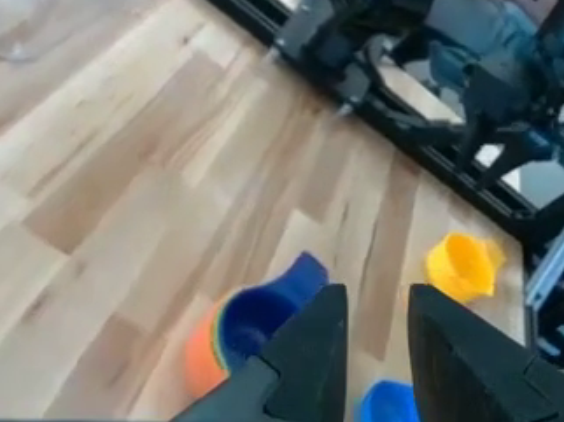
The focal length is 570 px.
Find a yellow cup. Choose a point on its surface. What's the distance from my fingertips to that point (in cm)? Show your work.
Where the fingertips would meet: at (385, 313), depth ≈ 11.0 cm
Yellow cup: at (466, 258), depth ≈ 61.8 cm
Forward = object depth - fingertip depth = 61.8 - 11.0 = 50.8 cm
Right of the fingertips ≈ 13.6 cm
Down from the fingertips ≈ 2.9 cm
Distance = sqrt(forward^2 + right^2 + down^2) = sqrt(50.8^2 + 13.6^2 + 2.9^2) = 52.7 cm
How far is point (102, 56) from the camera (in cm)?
50.8
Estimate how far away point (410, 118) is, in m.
0.71
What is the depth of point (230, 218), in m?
0.49
